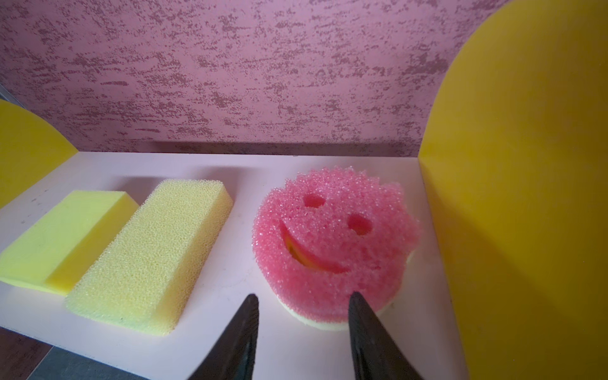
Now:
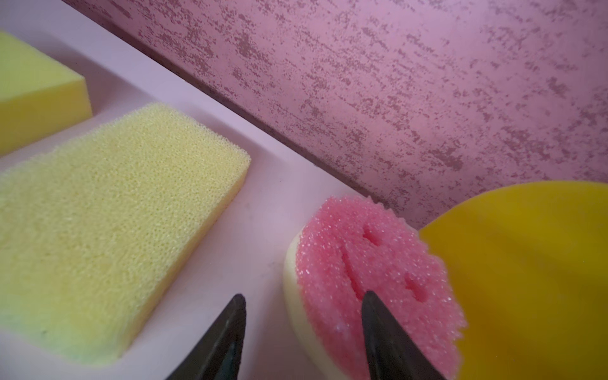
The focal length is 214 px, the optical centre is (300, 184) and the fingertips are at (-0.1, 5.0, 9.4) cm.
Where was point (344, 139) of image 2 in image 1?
[325, 115]
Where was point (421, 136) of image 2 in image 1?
[385, 66]
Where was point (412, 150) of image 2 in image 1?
[387, 84]
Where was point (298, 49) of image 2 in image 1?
[249, 76]
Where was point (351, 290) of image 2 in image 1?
[286, 255]
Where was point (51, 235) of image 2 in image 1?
[120, 277]
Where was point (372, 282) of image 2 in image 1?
[309, 240]
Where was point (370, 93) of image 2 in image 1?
[317, 66]
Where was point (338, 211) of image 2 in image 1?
[278, 197]
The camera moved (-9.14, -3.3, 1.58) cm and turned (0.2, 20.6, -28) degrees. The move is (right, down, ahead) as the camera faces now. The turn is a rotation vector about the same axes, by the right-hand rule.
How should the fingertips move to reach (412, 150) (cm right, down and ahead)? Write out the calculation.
In image 1: (387, 84)
Lens distortion: small
Corrected for the turn = (387, 84) rotated by (-0.2, -20.6, 28) degrees = (340, 125)
Disparity in x = 340 - 412 = -72 px
Pixels from centre = 340 - 300 = 40 px
Depth = (focal length * move right - pixels from centre * move ahead) / disparity = (214 * (-9.14) - 40 * 1.58) / (-72) = (-1955.96 - 63.2) / (-72) = -2019.16 / (-72) = 28.0 cm
Right of the camera ~ 14.6 cm
Down from the camera ~ -4.1 cm
From the fingertips = (right, down, depth) - fingertips = (14.6, -4.1, 28.0) - (-0.1, 5.0, 9.4) = (14.7, -9.1, 18.6) cm
Is that point where the fingertips would close? no
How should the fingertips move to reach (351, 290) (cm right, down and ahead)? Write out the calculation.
In image 1: (286, 255)
Lens distortion: small
Corrected for the turn = (286, 255) rotated by (-0.2, -20.6, 28) degrees = (168, 228)
Disparity in x = 168 - 351 = -183 px
Pixels from centre = 168 - 300 = -132 px
Depth = (focal length * move right - pixels from centre * move ahead) / disparity = (214 * (-9.14) - (-132) * 1.58) / (-183) = (-1955.96 - (-208.56)) / (-183) = -1747.4 / (-183) = 9.5 cm
Right of the camera ~ 2.3 cm
Down from the camera ~ 4.4 cm
From the fingertips = (right, down, depth) - fingertips = (2.3, 4.4, 9.5) - (-0.1, 5.0, 9.4) = (2.4, -0.6, 0.1) cm
Is that point where the fingertips would close? maybe
